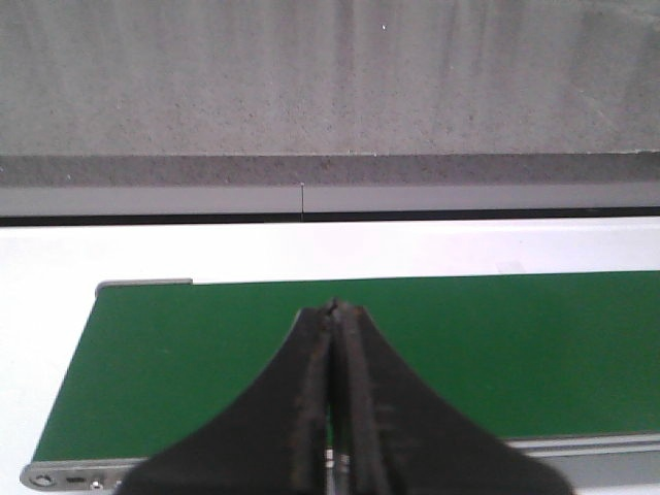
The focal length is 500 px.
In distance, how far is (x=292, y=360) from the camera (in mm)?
90

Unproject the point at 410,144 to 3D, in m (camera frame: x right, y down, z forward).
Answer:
(0.089, -0.089, 0.563)

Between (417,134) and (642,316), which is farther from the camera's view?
(417,134)

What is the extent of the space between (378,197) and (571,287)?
0.779 feet

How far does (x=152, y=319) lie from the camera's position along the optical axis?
1.304 ft

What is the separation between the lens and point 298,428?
68 millimetres

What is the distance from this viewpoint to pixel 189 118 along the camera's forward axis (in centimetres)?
59.9

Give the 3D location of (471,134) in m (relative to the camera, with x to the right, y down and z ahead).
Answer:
(0.162, -0.104, 0.584)

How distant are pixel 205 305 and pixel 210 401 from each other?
8.8cm

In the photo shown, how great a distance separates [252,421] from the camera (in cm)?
7.0

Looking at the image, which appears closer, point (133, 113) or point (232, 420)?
point (232, 420)

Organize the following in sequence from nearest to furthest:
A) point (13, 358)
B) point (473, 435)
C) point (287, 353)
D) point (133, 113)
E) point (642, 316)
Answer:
1. point (473, 435)
2. point (287, 353)
3. point (642, 316)
4. point (13, 358)
5. point (133, 113)

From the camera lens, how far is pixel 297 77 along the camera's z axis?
27.68 inches

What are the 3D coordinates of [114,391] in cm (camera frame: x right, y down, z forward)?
(-14.7, 11.3, 34.7)

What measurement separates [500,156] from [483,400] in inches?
11.71

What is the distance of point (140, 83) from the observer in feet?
2.208

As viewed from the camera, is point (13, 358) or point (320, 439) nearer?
point (320, 439)

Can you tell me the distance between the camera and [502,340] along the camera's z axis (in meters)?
0.387

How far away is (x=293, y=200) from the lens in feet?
1.949

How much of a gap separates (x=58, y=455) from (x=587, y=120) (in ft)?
2.060

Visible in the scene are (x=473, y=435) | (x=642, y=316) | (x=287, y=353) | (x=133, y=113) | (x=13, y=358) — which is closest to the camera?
(x=473, y=435)

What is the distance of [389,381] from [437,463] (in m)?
0.022

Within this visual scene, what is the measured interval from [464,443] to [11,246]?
24.24 inches
